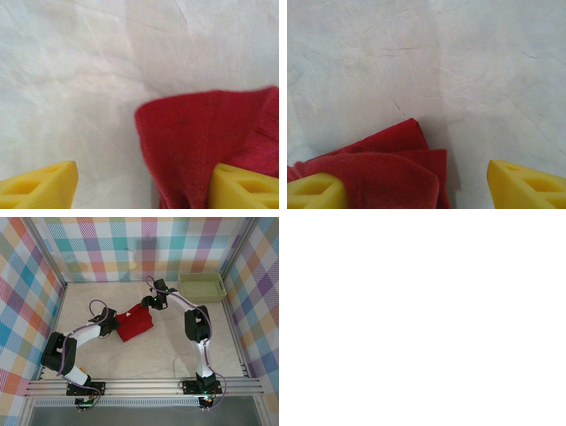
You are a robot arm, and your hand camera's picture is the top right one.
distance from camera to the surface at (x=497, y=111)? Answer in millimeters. Around 131 mm.
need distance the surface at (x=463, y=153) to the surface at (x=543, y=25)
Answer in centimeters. Around 11.0 cm.
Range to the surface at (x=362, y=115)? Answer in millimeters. Around 203 mm.
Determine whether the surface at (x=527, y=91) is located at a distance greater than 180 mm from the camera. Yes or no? No.
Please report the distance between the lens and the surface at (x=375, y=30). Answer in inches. Around 7.2 in.
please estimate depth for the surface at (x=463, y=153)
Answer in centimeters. Around 14.6 cm.
